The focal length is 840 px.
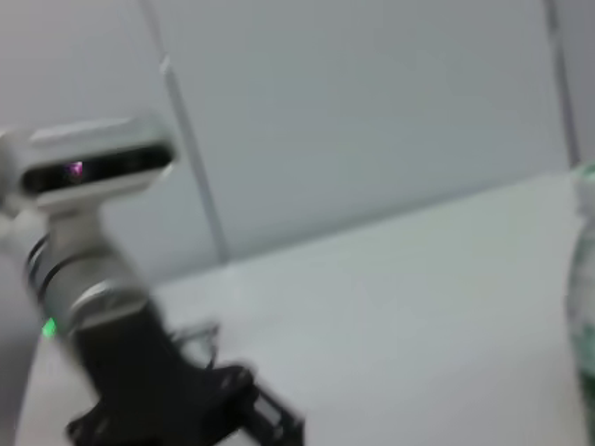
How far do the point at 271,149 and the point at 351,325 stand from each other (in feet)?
0.86

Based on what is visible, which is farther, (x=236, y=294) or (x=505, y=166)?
(x=505, y=166)

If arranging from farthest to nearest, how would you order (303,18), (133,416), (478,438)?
(303,18), (478,438), (133,416)

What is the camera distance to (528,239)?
778 mm

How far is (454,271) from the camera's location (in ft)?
2.46

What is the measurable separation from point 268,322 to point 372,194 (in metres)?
0.24

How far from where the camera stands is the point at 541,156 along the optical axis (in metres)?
0.93

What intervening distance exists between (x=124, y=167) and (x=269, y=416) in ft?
0.48

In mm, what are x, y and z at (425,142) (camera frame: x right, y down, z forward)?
(139, -87, 906)

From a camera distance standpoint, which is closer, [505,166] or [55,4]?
[55,4]

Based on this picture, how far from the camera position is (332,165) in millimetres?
901

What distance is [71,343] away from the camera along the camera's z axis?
421 mm

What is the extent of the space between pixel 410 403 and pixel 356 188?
1.248ft

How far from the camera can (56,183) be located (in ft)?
1.41

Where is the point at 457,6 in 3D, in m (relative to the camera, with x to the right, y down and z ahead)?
(0.166, -0.225, 0.863)

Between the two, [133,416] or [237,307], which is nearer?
[133,416]

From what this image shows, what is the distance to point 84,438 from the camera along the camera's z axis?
42.2cm

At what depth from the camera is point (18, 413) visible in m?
0.92

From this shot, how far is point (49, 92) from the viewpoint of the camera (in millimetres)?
841

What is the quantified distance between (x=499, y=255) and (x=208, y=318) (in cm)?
27.0

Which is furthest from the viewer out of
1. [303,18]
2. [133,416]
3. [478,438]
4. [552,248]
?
[303,18]

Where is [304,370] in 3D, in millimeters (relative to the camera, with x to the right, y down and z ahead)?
(5, 111, 643)

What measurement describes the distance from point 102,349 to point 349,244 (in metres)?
0.48
